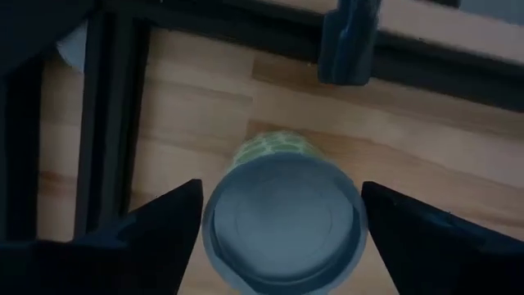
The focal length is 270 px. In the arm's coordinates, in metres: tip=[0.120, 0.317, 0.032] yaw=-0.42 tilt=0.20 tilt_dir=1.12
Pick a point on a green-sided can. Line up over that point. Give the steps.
Green-sided can: pixel (283, 220)
Where the gripper would land: (288, 196)
Offset right in the picture ≈ -0.002 m
Offset up in the picture ≈ -0.008 m
Picture right, in the arm's axes = (cos(yaw), sin(yaw)) = (cos(-0.42), sin(-0.42)) = (0.913, -0.408)
Picture up, in the arm's axes = (-sin(yaw), cos(yaw)) = (0.408, 0.913)
Move = offset right × picture right + offset up × picture up = -0.002 × (0.913, -0.408) + (-0.008) × (0.408, 0.913) = (-0.005, -0.006) m
New position = tip + move = (0.120, 0.317) + (-0.005, -0.006) = (0.115, 0.311) m
Distance to move = √((-0.005)² + (-0.006)²) = 0.008 m
Lined up already (within 0.02 m)? 0.008 < 0.02, so yes
